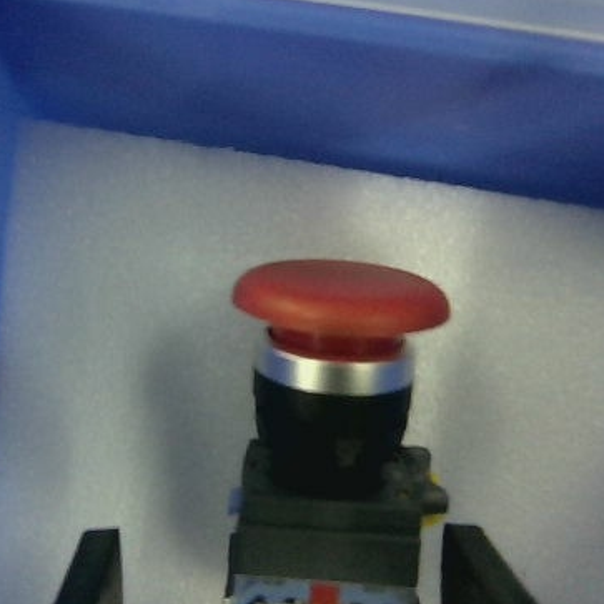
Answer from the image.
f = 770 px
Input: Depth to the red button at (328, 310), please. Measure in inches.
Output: 5 inches
